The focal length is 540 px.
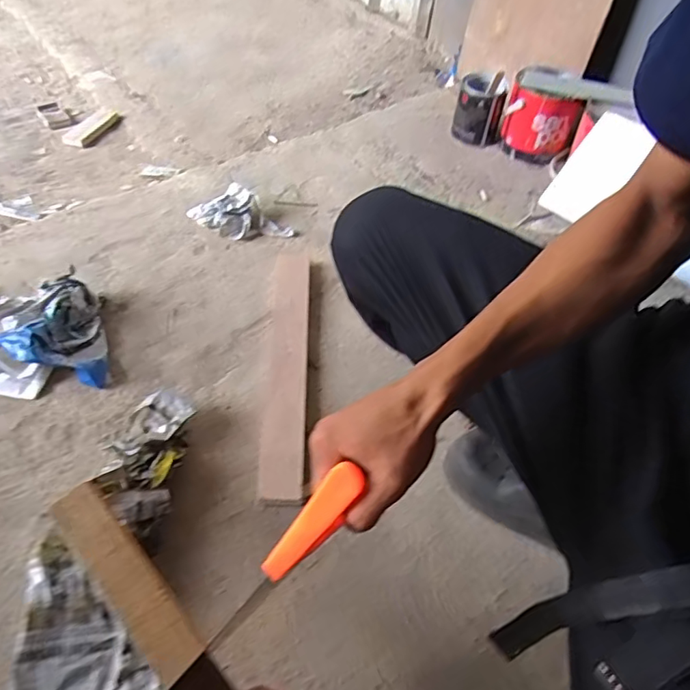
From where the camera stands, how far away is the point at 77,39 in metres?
1.623

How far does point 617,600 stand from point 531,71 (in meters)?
1.192

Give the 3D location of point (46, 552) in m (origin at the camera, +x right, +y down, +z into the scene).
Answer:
(-0.326, 0.227, 0.590)

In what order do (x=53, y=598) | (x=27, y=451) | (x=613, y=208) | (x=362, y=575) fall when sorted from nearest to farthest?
(x=613, y=208) → (x=53, y=598) → (x=362, y=575) → (x=27, y=451)

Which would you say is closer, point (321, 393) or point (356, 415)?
point (356, 415)

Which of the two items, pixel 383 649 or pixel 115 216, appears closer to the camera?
pixel 383 649

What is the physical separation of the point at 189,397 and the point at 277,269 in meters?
0.301

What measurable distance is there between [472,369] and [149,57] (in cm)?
166.1

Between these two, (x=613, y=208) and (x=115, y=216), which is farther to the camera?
(x=115, y=216)

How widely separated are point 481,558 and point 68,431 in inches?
22.49

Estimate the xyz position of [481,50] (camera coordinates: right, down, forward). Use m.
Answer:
(0.359, -0.774, 1.419)

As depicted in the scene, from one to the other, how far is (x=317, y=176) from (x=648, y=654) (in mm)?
1038

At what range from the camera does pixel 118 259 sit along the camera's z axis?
3.178 feet

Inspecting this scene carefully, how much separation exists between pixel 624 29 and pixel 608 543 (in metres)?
1.285

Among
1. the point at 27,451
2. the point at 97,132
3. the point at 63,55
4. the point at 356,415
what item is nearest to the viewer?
the point at 356,415

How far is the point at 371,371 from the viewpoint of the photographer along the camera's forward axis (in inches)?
33.42

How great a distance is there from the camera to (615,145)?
108.7cm

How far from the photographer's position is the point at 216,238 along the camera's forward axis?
101.7 centimetres

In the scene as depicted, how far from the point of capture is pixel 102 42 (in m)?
1.616

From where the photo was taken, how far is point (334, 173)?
3.899 feet

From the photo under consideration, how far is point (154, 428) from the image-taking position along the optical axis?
703 mm

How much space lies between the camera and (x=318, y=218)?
1.082 metres

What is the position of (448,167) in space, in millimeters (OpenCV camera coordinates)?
(237, -405, 1233)
